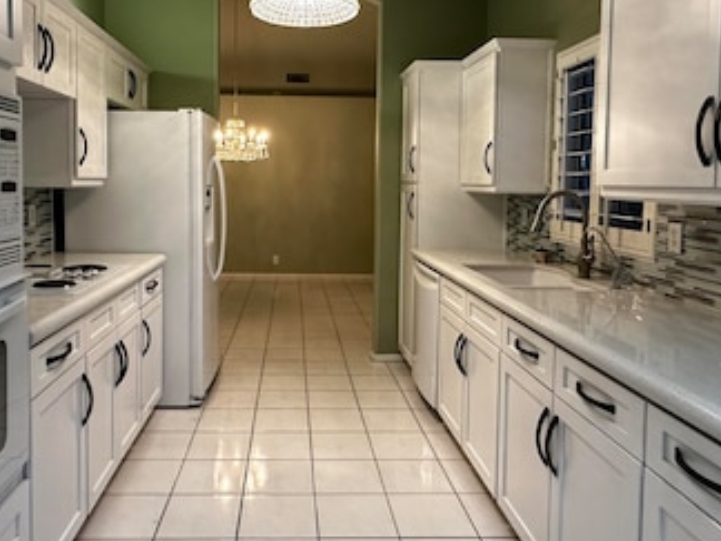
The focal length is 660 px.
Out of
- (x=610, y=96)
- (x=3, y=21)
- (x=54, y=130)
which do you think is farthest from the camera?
(x=54, y=130)

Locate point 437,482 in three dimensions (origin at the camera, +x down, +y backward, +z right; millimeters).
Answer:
(919, -3040, 324)

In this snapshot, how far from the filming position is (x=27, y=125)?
299cm

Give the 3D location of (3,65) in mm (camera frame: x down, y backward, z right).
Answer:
(-506, -1524, -883)

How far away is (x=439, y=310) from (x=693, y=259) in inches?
54.0

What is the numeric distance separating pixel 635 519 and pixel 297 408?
252 cm

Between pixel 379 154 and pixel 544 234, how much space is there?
148 cm

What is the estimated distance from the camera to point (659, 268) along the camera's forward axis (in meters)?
2.64

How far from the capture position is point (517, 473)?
2.40 metres

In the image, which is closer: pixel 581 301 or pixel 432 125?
pixel 581 301

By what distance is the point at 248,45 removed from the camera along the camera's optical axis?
24.6 ft

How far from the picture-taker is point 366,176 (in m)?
9.15

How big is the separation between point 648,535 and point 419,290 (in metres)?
2.64

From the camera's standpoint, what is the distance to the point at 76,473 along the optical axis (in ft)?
7.46

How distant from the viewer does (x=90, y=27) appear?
3164 mm

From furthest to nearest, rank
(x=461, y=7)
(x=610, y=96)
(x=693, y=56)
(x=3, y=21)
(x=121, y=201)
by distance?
(x=461, y=7)
(x=121, y=201)
(x=610, y=96)
(x=693, y=56)
(x=3, y=21)

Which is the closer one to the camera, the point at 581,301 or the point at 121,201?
the point at 581,301

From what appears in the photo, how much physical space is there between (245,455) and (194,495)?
1.45 feet

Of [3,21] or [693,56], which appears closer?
[3,21]

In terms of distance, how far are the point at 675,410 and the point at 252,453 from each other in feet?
7.41

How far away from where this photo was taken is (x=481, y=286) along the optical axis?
9.04 ft

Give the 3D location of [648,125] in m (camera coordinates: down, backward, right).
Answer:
(-0.45, -2.06, 0.87)

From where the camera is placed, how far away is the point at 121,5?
4324 millimetres
